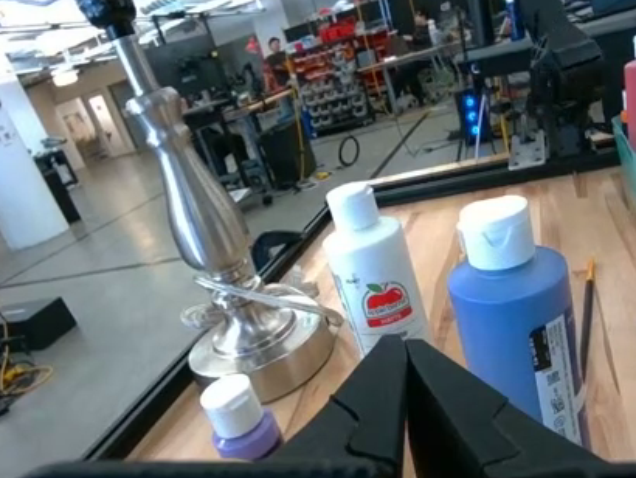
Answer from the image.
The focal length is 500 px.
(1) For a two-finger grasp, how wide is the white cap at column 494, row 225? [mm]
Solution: 29 mm
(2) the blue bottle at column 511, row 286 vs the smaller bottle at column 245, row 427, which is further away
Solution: the smaller bottle
